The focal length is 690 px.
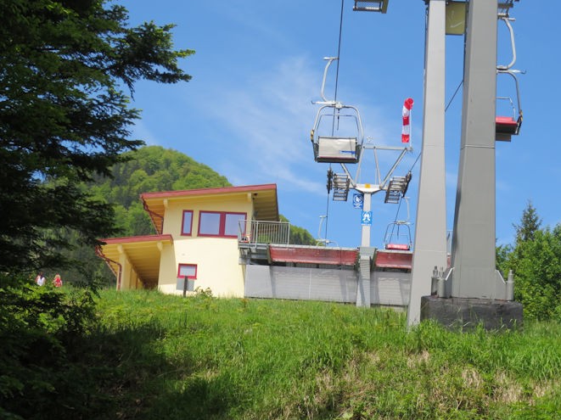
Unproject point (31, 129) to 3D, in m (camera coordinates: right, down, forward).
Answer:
(-2.67, -0.87, 7.43)

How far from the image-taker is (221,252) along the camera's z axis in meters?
31.1

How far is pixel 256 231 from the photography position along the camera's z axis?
29.6 m

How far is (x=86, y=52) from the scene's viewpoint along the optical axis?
10942 mm

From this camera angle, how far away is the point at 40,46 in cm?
874

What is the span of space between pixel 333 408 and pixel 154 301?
9312mm

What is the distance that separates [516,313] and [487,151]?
2.66 m

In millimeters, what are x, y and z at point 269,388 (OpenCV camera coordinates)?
(-142, 2289, 8835)

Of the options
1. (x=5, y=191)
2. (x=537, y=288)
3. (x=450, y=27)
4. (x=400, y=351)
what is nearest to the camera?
(x=5, y=191)

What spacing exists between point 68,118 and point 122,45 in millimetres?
1719

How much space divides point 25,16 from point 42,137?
1.79 m

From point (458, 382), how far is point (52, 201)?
5581mm

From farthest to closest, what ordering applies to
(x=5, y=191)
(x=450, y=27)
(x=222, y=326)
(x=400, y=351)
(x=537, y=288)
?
1. (x=537, y=288)
2. (x=450, y=27)
3. (x=222, y=326)
4. (x=400, y=351)
5. (x=5, y=191)

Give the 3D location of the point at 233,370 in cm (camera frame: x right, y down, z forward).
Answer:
(-64, 222, 950)

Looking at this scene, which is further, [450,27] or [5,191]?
[450,27]

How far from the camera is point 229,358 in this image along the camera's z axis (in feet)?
33.0

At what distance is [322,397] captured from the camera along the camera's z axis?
334 inches

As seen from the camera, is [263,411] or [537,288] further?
[537,288]

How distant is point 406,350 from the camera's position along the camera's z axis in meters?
9.56

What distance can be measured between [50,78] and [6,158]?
1.20 m

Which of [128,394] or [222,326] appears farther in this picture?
[222,326]

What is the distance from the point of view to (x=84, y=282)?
32.5 feet

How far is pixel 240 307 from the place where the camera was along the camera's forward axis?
607 inches
